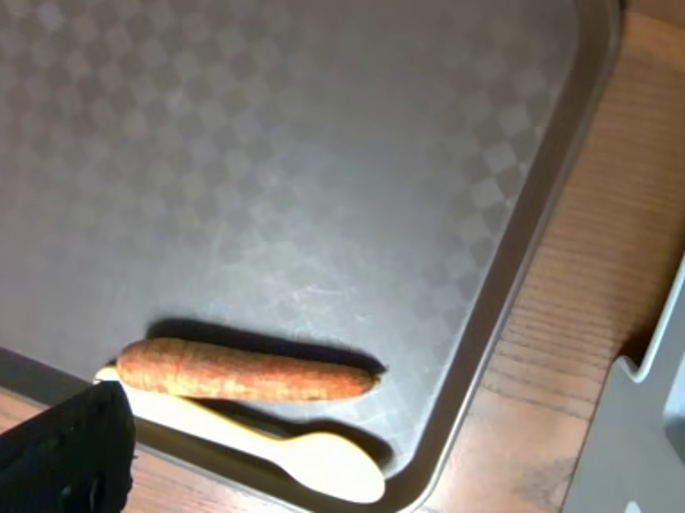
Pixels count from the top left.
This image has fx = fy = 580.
Input: Tell me whether the carrot needs to go down or up in the image to reach the brown tray at (215, 113).
Output: Up
Input: Determine whether the carrot must move left or right to become horizontally centred in the image.
Output: Right
Input: gripper needs to line up with the brown tray at (215, 113). which way should it move sideways, left or right?
Output: Left
